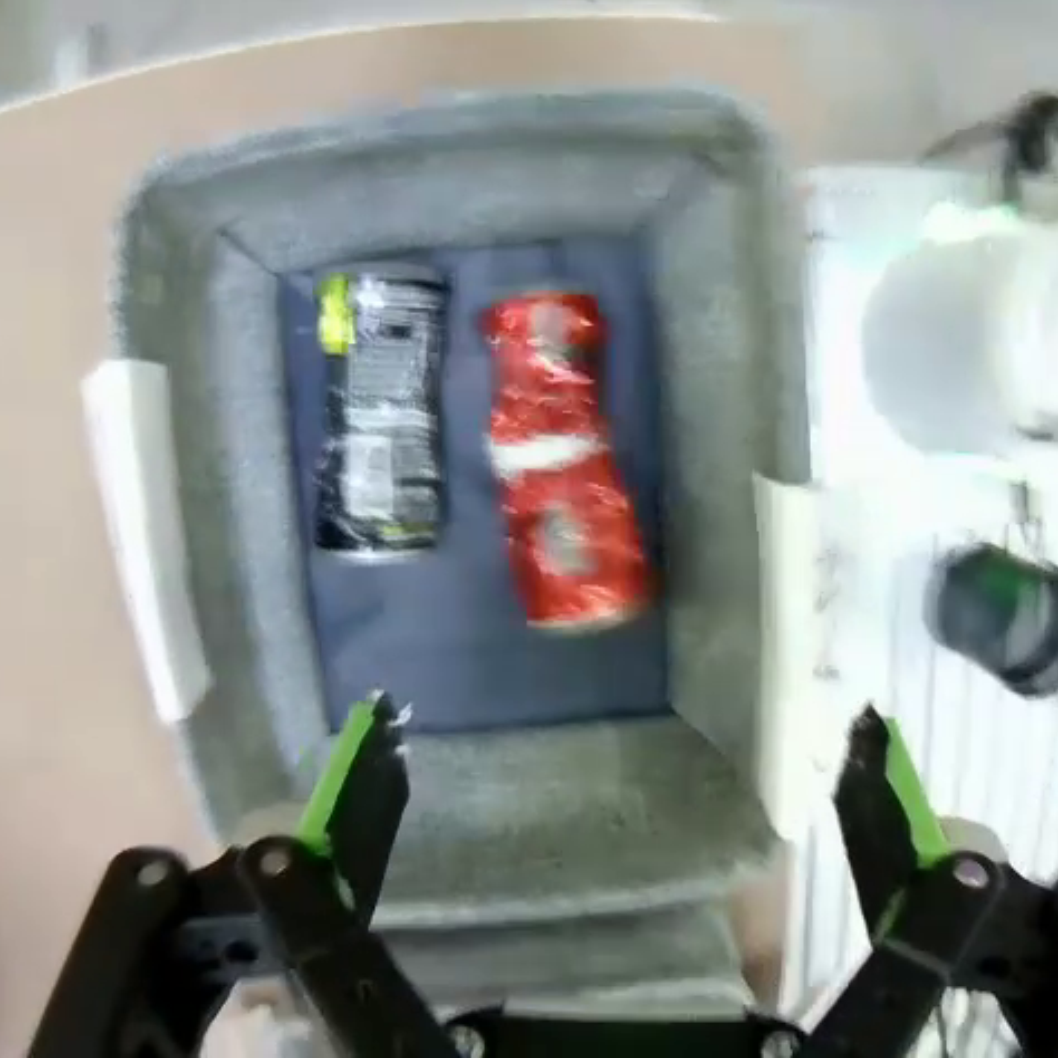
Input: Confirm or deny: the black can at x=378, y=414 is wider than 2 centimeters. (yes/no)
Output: yes
